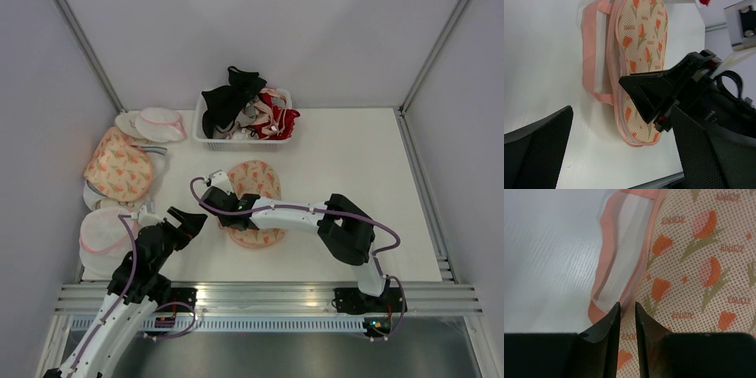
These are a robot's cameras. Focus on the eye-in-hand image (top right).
[INFO] the bag at column 636, row 127 left-right offset: Right by 3 cm.
